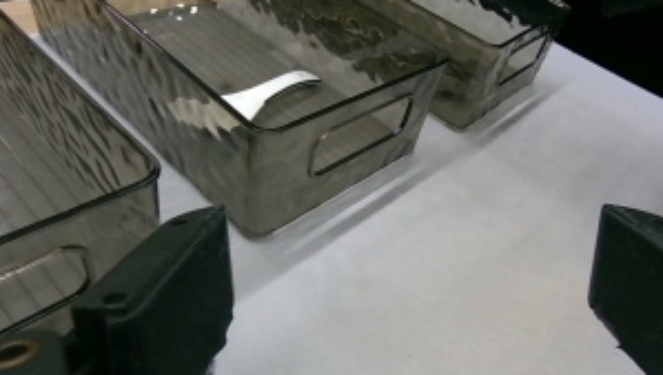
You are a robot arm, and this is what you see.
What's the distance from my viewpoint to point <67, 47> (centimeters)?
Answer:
That's 34.4cm.
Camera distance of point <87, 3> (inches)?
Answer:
Close to 11.4in.
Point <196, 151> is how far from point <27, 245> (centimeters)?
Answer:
Looks like 11.5cm.
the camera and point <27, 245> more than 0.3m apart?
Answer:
nope
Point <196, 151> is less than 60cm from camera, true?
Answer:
yep
